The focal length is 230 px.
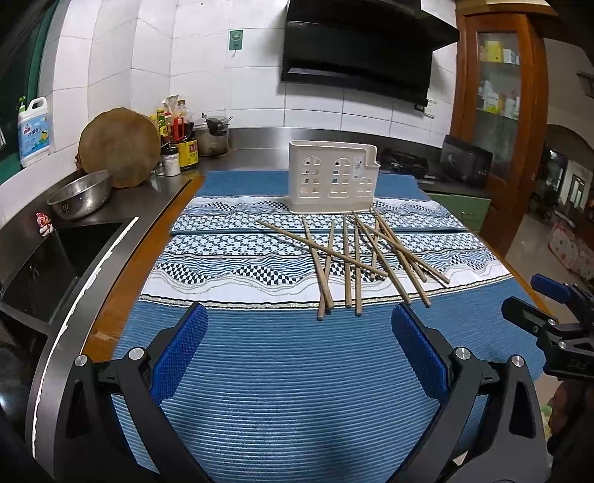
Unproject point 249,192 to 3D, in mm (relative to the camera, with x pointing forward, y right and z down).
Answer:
(560, -127, -121)

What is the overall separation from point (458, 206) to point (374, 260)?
37.20 inches

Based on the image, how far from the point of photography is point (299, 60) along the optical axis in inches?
35.30

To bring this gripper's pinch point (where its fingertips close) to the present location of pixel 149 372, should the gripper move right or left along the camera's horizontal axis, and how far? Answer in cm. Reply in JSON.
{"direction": "left", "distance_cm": 5.1}

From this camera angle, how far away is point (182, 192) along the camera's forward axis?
587mm

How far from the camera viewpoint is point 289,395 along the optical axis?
17.9cm

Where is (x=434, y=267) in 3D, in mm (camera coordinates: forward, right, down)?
(348, 234, 47)

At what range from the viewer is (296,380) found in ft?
0.63

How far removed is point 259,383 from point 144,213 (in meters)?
0.52

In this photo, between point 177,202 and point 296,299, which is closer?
point 296,299

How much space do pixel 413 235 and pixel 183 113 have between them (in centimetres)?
90.1

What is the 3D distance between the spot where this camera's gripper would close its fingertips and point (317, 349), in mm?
125

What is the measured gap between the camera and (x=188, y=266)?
0.32 metres

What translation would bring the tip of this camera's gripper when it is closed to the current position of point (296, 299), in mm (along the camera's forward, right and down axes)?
(152, -4, 39)

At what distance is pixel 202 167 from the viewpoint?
83.0 centimetres

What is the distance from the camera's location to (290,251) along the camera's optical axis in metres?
0.37

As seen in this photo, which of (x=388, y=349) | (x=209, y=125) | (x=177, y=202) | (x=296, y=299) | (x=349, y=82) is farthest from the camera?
(x=349, y=82)

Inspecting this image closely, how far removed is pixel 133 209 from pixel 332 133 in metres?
1.07

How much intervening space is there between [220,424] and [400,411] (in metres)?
0.17

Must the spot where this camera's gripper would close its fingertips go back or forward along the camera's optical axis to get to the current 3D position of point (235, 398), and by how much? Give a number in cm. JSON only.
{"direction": "forward", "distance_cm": 3.9}

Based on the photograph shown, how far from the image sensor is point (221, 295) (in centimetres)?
27.7

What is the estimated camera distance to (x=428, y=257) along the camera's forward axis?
0.37 m

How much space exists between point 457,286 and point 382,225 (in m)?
0.19

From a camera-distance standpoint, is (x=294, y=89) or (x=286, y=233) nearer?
(x=286, y=233)

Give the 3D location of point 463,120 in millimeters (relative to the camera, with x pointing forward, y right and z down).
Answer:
(1118, 1133, -832)

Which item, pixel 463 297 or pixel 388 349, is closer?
pixel 388 349

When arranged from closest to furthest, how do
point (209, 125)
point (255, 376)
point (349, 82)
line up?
point (255, 376)
point (209, 125)
point (349, 82)
